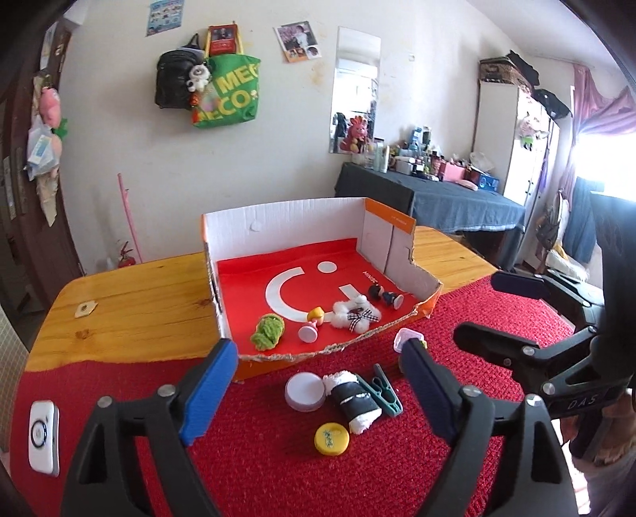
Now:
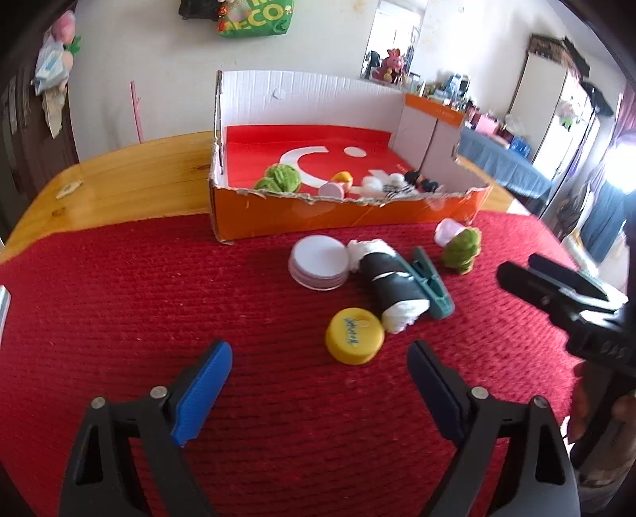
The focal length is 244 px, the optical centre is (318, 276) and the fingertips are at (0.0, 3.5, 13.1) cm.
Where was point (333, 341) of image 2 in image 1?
[318, 445]
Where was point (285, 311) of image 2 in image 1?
[287, 428]
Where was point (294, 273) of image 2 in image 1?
[289, 402]
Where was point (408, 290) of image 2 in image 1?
[364, 406]
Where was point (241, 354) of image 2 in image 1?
[263, 457]
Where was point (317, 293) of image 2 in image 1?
[305, 414]
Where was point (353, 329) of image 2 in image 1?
[329, 437]
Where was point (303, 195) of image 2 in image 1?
[286, 356]
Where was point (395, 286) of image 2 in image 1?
[355, 405]
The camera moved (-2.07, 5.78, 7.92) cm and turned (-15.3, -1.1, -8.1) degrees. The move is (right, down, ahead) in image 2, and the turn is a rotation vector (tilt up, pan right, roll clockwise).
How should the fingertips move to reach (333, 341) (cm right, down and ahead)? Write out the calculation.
Same point in image 1: (318, 445)
Lens distortion: too large to triangulate
Depth by eye ≈ 12.0 cm
Right of the camera = (x - centre x) × depth / focal length = (333 - 318) × 12.0 / 244 = 0.7 cm
Down from the camera = (y - centre y) × depth / focal length = (341 - 276) × 12.0 / 244 = 3.2 cm
Offset = (right, down, depth) - fingertips = (0.7, 3.2, 12.0) - (0.0, 3.5, 13.1) = (0.7, -0.3, -1.1) cm
Between the fingers? yes
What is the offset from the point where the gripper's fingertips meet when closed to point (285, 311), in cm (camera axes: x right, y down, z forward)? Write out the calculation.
Same point in image 1: (287, 428)
Lens distortion: too large to triangulate
Depth by eye ≈ 13.8 cm
Right of the camera = (x - centre x) × depth / focal length = (285 - 318) × 13.8 / 244 = -1.9 cm
Down from the camera = (y - centre y) × depth / focal length = (311 - 276) × 13.8 / 244 = 2.0 cm
Offset = (right, down, depth) - fingertips = (-1.9, 2.0, 13.8) - (0.0, 3.5, 13.1) = (-1.9, -1.5, 0.7) cm
Between the fingers? maybe
